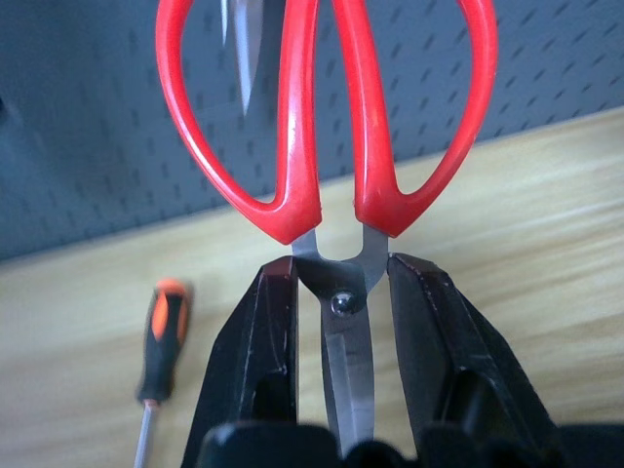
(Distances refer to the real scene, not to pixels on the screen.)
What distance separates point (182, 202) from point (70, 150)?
0.310ft

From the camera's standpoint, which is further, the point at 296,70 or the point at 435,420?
the point at 296,70

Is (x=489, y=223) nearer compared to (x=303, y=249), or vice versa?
(x=303, y=249)

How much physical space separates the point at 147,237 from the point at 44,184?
91 mm

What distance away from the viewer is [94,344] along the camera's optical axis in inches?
11.58

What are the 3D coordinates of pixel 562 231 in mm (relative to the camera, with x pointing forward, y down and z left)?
(273, -5, -181)

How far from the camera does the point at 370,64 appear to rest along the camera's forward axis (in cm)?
9.3

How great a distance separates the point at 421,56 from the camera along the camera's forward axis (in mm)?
278

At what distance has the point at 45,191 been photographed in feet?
1.03

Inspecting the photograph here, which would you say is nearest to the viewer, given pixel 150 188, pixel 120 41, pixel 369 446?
pixel 369 446

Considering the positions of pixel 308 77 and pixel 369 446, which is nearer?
pixel 369 446

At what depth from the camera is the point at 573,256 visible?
259mm

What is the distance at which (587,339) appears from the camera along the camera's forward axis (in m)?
0.22

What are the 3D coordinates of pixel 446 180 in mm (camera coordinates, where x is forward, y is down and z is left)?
(100, -15, -35)

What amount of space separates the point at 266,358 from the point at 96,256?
13.66 inches

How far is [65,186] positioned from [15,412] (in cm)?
17.3

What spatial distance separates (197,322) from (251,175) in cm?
13.1

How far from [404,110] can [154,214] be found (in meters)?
0.24

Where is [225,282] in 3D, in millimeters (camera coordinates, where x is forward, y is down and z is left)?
(305, 35, 68)

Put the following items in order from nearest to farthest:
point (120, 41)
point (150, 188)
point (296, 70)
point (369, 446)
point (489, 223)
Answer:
point (369, 446), point (296, 70), point (120, 41), point (489, 223), point (150, 188)

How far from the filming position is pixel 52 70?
0.799ft

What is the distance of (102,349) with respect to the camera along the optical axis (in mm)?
290

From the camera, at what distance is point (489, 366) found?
0.218ft
